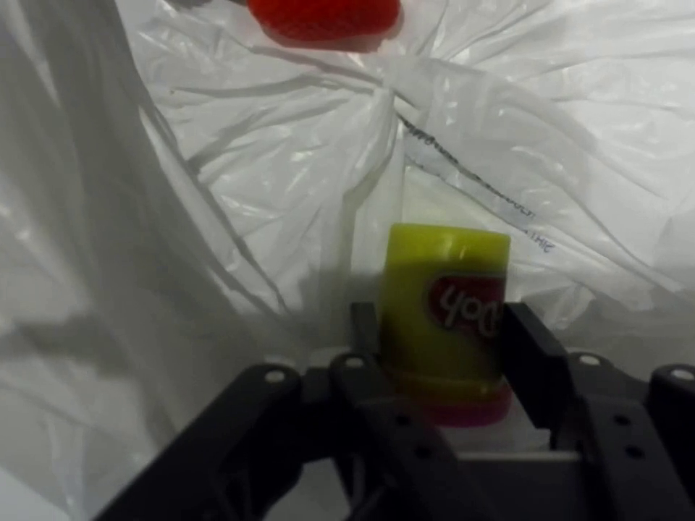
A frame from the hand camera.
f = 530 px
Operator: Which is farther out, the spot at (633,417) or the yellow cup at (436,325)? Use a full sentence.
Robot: Comparing how far the spot at (633,417) and the yellow cup at (436,325) are from the camera, the farther is the yellow cup at (436,325).
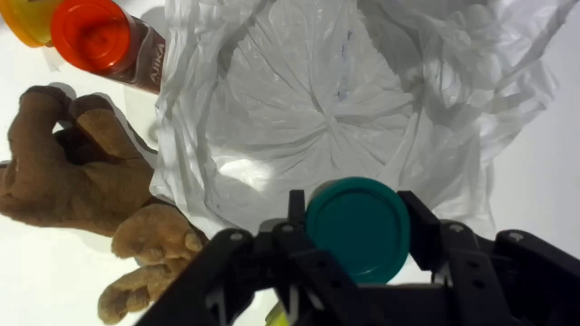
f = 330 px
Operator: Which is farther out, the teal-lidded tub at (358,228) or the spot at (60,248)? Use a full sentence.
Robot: Comparing how far the teal-lidded tub at (358,228) and the spot at (60,248) are from the camera, the farther is the spot at (60,248).
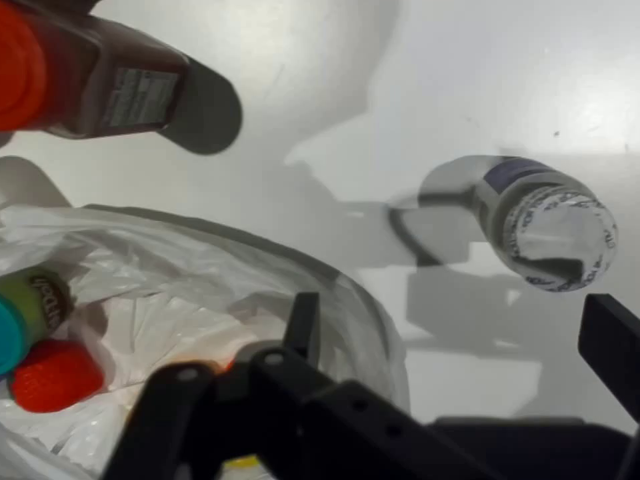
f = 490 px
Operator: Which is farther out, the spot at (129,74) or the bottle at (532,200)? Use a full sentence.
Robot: Comparing how far the spot at (129,74) and the bottle at (532,200) are from the camera, the farther is the spot at (129,74).
